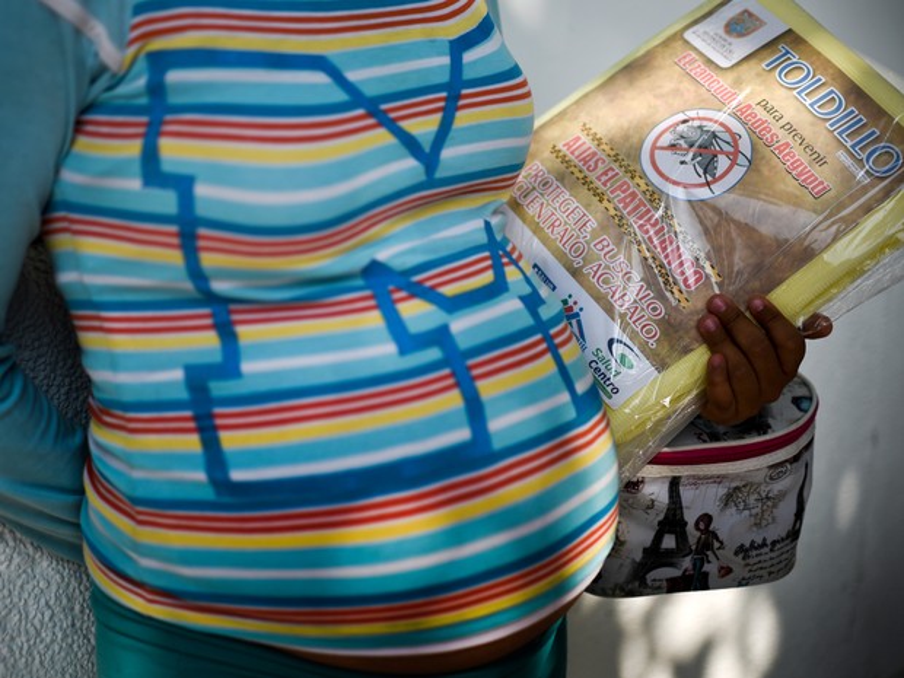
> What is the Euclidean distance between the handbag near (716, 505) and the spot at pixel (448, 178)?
32.8 cm
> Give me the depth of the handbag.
119.1 cm
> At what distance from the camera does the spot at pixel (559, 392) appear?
103.4 cm
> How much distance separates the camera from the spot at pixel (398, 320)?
96.7 cm
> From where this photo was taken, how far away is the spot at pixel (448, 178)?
100.5 cm
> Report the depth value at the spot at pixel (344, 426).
94.7 cm
